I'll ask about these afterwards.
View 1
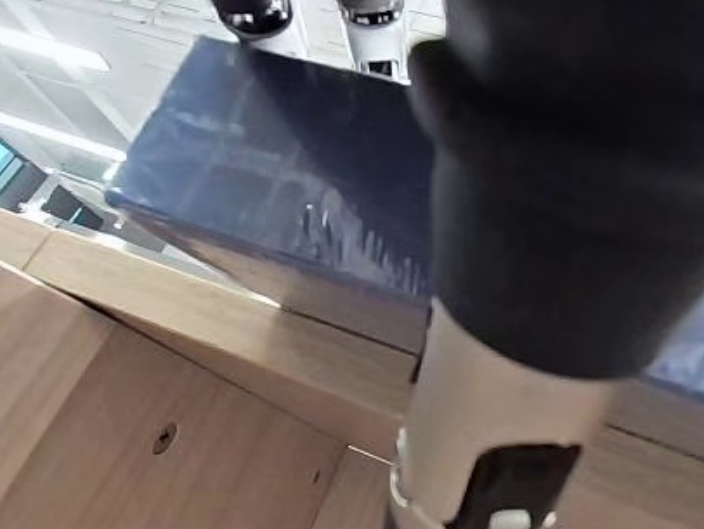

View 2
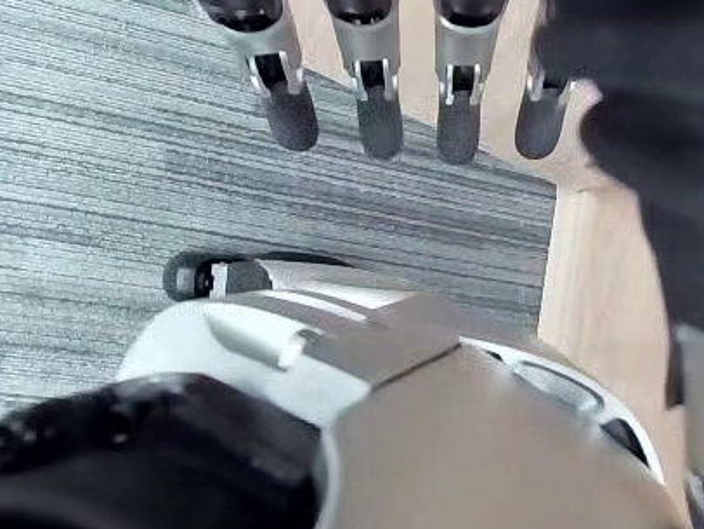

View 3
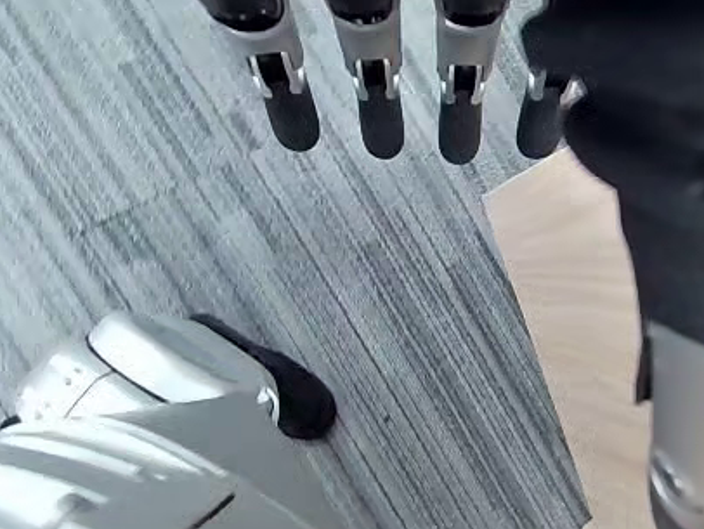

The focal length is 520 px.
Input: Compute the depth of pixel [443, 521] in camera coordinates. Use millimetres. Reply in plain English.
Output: The distance between the lens and pixel [443, 521] is 597 mm.
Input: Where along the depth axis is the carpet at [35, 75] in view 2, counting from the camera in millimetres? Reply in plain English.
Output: The distance between the lens and the carpet at [35, 75] in view 2 is 556 mm.
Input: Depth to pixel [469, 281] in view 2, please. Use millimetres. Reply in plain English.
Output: The depth at pixel [469, 281] in view 2 is 602 mm.
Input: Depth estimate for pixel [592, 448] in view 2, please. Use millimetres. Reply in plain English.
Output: The distance from the camera to pixel [592, 448] in view 2 comes out to 77 mm.
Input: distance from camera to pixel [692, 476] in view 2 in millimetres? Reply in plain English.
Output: Pixel [692, 476] in view 2 has a depth from the camera of 57 mm.
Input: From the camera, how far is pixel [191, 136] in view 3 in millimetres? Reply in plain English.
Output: Pixel [191, 136] in view 3 lies at roughly 600 mm from the camera.
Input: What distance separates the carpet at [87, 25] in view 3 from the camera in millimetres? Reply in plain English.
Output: The camera is separated from the carpet at [87, 25] in view 3 by 596 mm.
